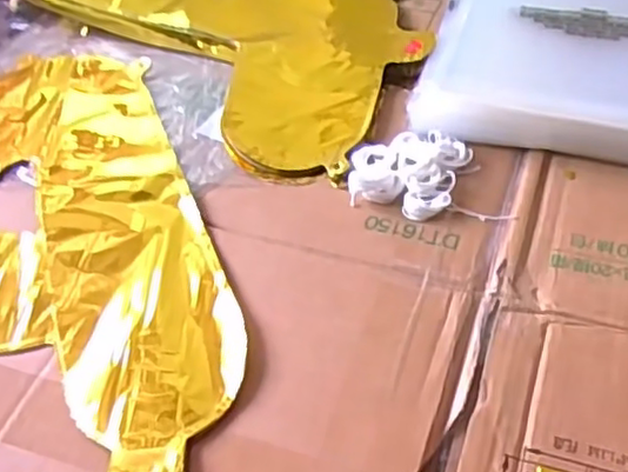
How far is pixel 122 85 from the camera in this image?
0.638 metres

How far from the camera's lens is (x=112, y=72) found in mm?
653

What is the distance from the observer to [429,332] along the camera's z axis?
444 millimetres

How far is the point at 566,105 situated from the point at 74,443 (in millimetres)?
383

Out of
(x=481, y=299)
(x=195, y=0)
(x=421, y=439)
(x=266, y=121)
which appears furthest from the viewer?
(x=195, y=0)

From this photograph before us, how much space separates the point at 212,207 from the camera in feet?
1.749

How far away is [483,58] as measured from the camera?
0.571 m

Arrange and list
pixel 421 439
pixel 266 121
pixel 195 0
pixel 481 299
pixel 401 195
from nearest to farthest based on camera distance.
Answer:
pixel 421 439 < pixel 481 299 < pixel 401 195 < pixel 266 121 < pixel 195 0

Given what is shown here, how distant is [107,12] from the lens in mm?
731

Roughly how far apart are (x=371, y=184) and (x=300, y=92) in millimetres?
131

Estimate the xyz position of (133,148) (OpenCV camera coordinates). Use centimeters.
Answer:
(-13.7, -6.7, 58.2)

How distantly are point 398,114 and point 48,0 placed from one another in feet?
1.272

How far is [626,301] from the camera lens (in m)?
0.437

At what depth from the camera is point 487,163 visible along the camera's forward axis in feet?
1.744

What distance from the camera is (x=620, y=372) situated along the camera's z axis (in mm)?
408

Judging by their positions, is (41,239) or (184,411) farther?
(41,239)

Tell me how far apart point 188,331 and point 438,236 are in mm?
170

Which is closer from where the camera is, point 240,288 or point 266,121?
point 240,288

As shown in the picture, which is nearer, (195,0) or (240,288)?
(240,288)

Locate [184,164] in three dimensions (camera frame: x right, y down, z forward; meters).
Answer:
(-0.096, -0.054, 0.565)

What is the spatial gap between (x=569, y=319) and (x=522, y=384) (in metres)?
0.052

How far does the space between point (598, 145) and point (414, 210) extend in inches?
5.40

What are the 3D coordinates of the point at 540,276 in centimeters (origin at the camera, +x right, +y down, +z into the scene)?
(14.0, 2.5, 45.9)
